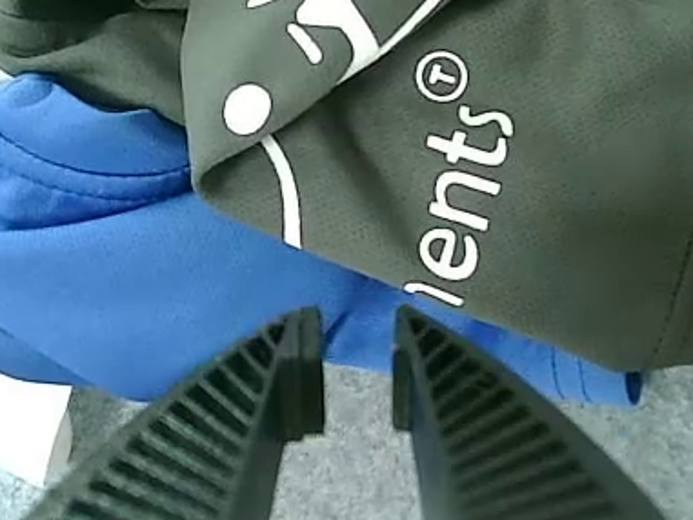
camera to the blue shirt at (26,246) distance pls
Use centimetres.
18.9 cm
From this vantage point, how far off is pixel (51,282), in centimetres?
19.1 cm
How distant is the blue shirt at (26,246) from pixel (122,351), in centimetres?
3.3 cm
